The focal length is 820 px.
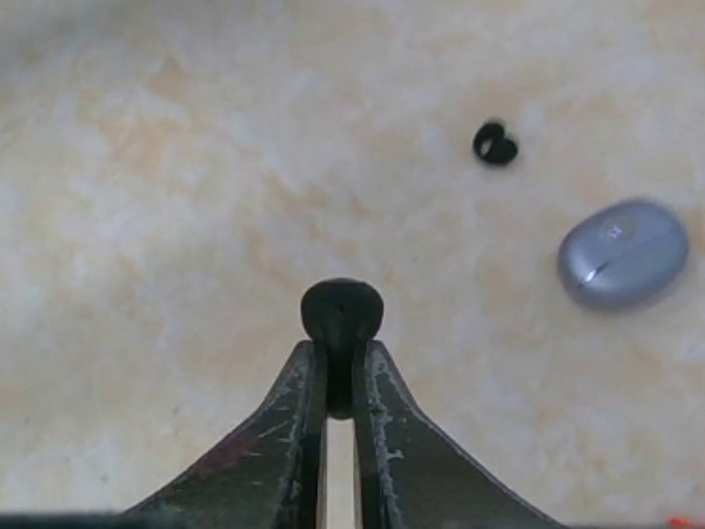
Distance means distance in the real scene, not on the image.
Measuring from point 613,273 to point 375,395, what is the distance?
0.29 metres

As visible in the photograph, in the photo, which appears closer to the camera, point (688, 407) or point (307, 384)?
point (307, 384)

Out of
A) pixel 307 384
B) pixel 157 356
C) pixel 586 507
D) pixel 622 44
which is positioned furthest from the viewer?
pixel 622 44

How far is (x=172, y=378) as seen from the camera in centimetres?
40.8

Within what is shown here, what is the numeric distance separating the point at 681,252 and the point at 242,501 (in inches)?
13.68

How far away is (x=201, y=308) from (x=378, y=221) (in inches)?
4.05

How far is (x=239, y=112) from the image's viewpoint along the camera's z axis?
477 millimetres

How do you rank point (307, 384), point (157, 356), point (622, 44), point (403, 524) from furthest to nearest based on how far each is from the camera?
point (622, 44) > point (157, 356) > point (307, 384) > point (403, 524)

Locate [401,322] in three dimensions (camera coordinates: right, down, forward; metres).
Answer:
(0.025, 0.028, 0.408)

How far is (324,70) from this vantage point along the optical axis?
483mm

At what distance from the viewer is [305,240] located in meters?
0.43

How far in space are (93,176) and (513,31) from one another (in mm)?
259

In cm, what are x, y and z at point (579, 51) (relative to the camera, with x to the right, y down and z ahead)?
(13.2, -12.4, 47.0)

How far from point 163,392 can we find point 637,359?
230 mm

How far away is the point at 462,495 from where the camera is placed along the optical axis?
0.08 meters

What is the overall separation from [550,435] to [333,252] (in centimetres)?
14.3

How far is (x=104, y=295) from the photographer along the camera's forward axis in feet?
1.42

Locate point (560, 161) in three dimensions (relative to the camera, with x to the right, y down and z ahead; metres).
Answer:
(0.112, -0.056, 0.439)

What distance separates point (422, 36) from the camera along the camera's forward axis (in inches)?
19.17

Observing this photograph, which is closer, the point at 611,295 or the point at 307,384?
the point at 307,384

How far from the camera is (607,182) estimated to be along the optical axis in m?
0.43

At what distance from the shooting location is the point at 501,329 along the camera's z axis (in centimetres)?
40.0

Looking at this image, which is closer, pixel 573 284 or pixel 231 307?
pixel 573 284
